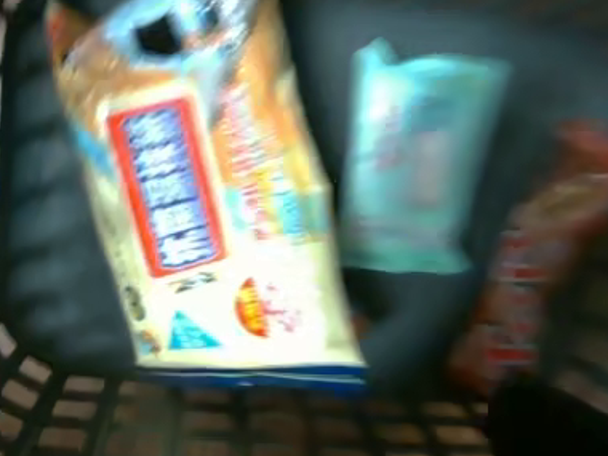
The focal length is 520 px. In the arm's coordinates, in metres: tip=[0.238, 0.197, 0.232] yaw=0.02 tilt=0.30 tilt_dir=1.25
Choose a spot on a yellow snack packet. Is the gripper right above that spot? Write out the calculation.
Yellow snack packet: pixel (199, 181)
Where the gripper would land: (199, 228)
Error right in the image ~ -0.001 m
Error up in the image ~ 0.023 m
Image right, in the arm's axes = (cos(yaw), sin(yaw)) = (cos(0.02), sin(0.02)) = (1.000, 0.020)
Image up, in the arm's axes = (-sin(yaw), cos(yaw)) = (-0.020, 1.000)
Move = error right * image right + error up * image up = -0.001 * (1.000, 0.020) + 0.023 * (-0.020, 1.000) = (-0.001, 0.023) m
Target = tip + move = (0.238, 0.197) + (-0.001, 0.023) = (0.237, 0.220) m
Length of the move = sqrt((-0.001)**2 + 0.023**2) = 0.023 m
Lined up (within 0.02 m)? 0.023 >= 0.02, so no
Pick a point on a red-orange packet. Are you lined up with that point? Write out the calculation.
Red-orange packet: pixel (544, 272)
Where the gripper would land: (199, 228)
Error right in the image ~ 0.210 m
Error up in the image ~ -0.036 m
Image right, in the arm's axes = (cos(yaw), sin(yaw)) = (cos(0.02), sin(0.02)) = (1.000, 0.020)
Image up, in the arm's axes = (-sin(yaw), cos(yaw)) = (-0.020, 1.000)
Move = error right * image right + error up * image up = 0.210 * (1.000, 0.020) + (-0.036) * (-0.020, 1.000) = (0.211, -0.032) m
Target = tip + move = (0.238, 0.197) + (0.211, -0.032) = (0.449, 0.165) m
Length of the move = sqrt(0.211**2 + (-0.032)**2) = 0.213 m
Lined up (within 0.02 m)? 0.213 >= 0.02, so no
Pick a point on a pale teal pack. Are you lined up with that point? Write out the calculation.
Pale teal pack: pixel (416, 167)
Where the gripper would land: (199, 228)
Error right in the image ~ 0.121 m
Error up in the image ~ 0.028 m
Image right, in the arm's axes = (cos(yaw), sin(yaw)) = (cos(0.02), sin(0.02)) = (1.000, 0.020)
Image up, in the arm's axes = (-sin(yaw), cos(yaw)) = (-0.020, 1.000)
Move = error right * image right + error up * image up = 0.121 * (1.000, 0.020) + 0.028 * (-0.020, 1.000) = (0.120, 0.030) m
Target = tip + move = (0.238, 0.197) + (0.120, 0.030) = (0.358, 0.227) m
Length of the move = sqrt(0.120**2 + 0.030**2) = 0.124 m
Lined up (within 0.02 m)? 0.124 >= 0.02, so no
